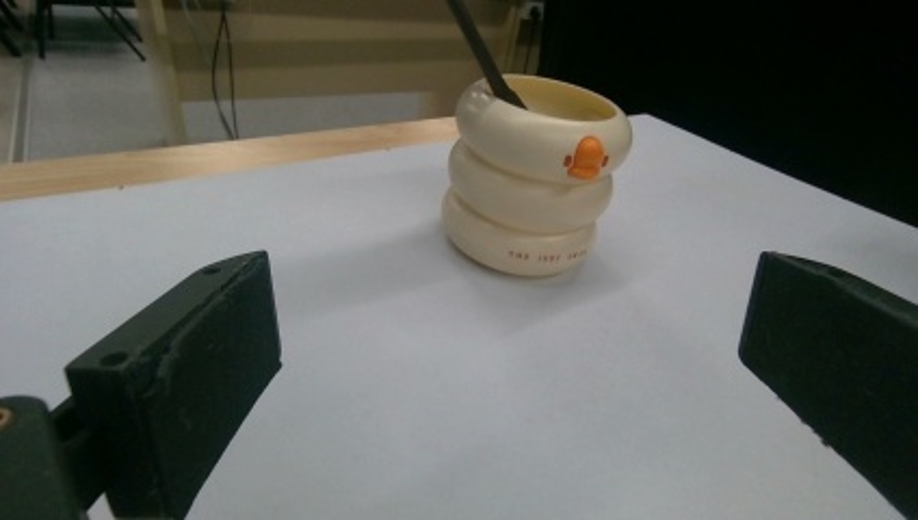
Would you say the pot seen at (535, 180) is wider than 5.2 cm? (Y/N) Y
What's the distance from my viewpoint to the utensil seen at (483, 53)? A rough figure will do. It's 23 cm away.
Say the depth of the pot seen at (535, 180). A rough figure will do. Maybe 25 cm.
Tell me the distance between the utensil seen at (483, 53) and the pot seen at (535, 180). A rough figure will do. About 7 cm apart.
